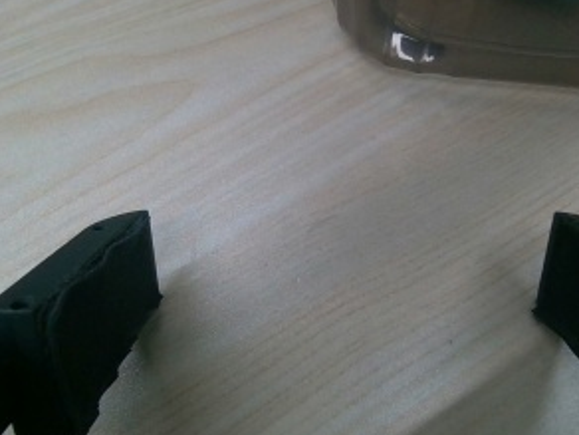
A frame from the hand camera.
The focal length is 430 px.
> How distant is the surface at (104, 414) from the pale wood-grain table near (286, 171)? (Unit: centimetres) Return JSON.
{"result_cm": 7.2}
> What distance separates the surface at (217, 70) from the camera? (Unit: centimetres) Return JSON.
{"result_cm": 13.5}
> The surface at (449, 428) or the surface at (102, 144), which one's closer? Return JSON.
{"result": "surface at (449, 428)"}
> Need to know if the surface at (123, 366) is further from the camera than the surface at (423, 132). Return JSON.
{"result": false}
